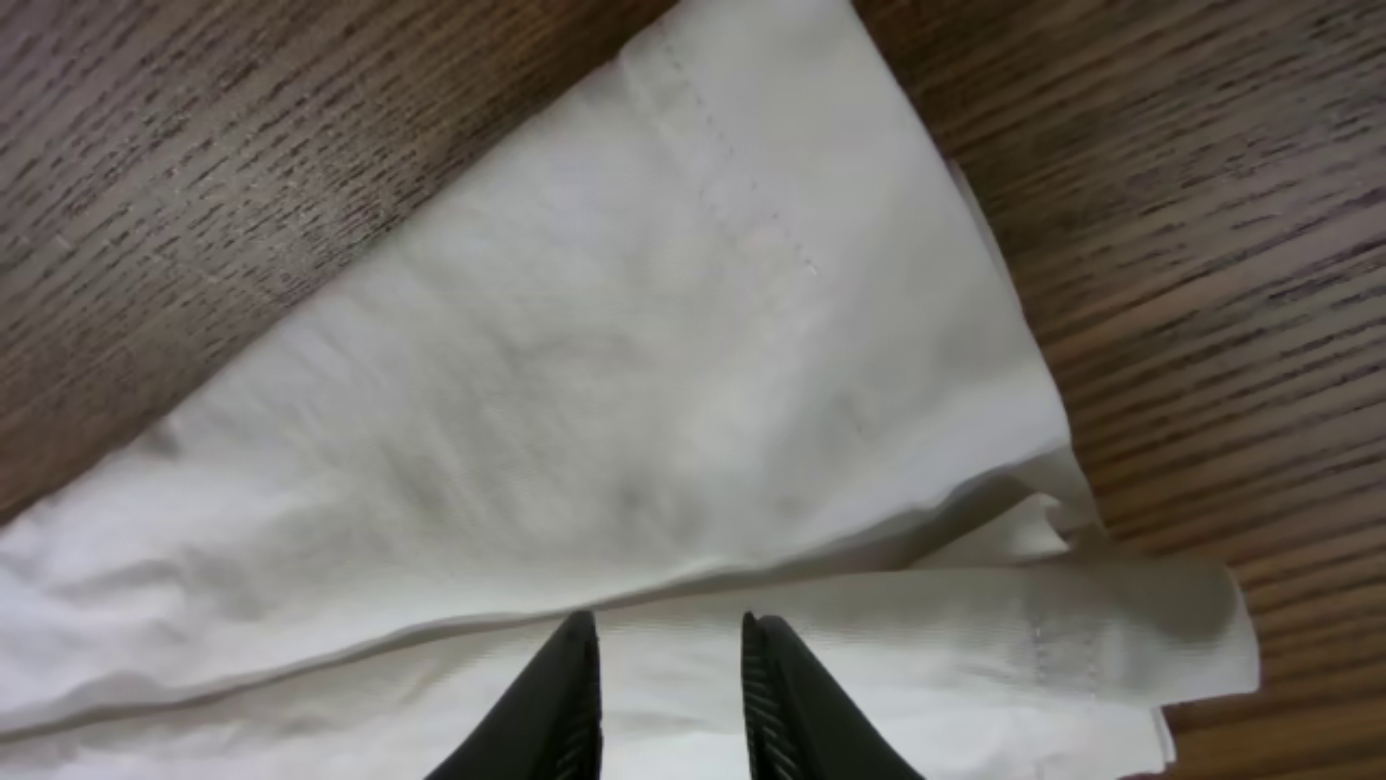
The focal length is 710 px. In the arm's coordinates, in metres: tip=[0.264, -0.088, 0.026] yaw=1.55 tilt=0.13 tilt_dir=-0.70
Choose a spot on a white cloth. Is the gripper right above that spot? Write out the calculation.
White cloth: pixel (672, 375)
Going straight down, the gripper lands at: (703, 491)
Offset right in the picture: about -0.005 m
Offset up in the picture: about 0.022 m
Picture right, in the arm's axes = (cos(yaw), sin(yaw)) = (cos(1.55), sin(1.55)) = (0.021, 1.000)
Picture up, in the arm's axes = (-sin(yaw), cos(yaw)) = (-1.000, 0.021)
Move = offset right * picture right + offset up * picture up = -0.005 * (0.021, 1.000) + 0.022 * (-1.000, 0.021) = (-0.022, -0.005) m
New position = tip + move = (0.264, -0.088) + (-0.022, -0.005) = (0.242, -0.093) m
Distance to move = sqrt((-0.022)^2 + (-0.005)^2) = 0.023 m
Lined up (within 0.02 m)? 0.023 >= 0.02, so no
